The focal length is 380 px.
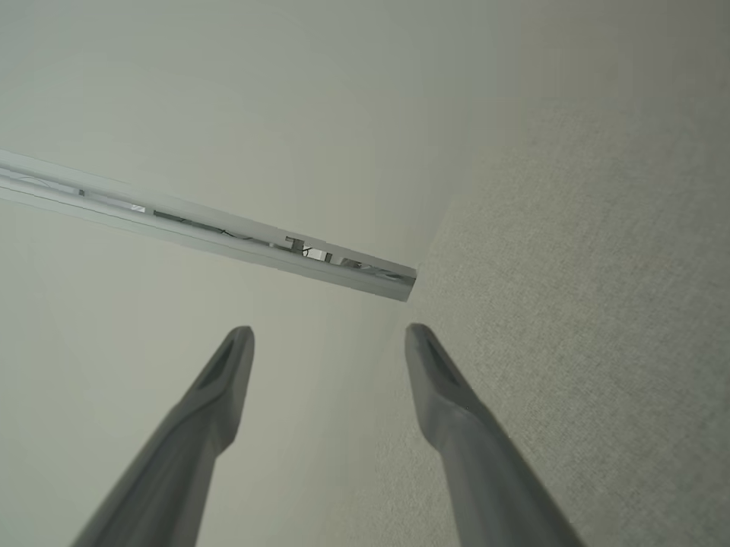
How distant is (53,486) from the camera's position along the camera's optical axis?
706 millimetres

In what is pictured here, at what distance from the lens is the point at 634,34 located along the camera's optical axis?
24.1 cm

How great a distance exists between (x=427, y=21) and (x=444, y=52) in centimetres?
5.2

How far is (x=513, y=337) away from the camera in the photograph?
241 millimetres

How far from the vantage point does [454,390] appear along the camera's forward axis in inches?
3.21

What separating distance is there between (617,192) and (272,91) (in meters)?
0.543

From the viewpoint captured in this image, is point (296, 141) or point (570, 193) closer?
point (570, 193)

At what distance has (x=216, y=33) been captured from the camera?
0.568 metres

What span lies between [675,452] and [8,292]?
87.8cm

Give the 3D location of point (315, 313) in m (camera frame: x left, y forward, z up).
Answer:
(0.095, 0.716, -0.077)

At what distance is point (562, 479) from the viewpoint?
0.578 ft

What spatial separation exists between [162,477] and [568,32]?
388 millimetres

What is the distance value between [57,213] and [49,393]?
36.0cm

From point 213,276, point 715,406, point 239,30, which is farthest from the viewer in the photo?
point 213,276

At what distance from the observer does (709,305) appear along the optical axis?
149 mm

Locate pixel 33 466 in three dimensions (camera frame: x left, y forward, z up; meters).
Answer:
(0.703, 0.686, -0.407)

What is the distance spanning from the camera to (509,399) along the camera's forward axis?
8.83 inches

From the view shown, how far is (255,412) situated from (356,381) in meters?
0.222

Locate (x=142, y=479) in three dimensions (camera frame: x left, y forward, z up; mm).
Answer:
(36, 55, -34)

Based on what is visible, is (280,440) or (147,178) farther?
(280,440)

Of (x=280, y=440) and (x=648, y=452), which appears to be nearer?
(x=648, y=452)

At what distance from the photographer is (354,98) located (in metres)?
0.629

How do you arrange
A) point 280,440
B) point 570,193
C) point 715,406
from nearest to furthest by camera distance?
point 715,406, point 570,193, point 280,440
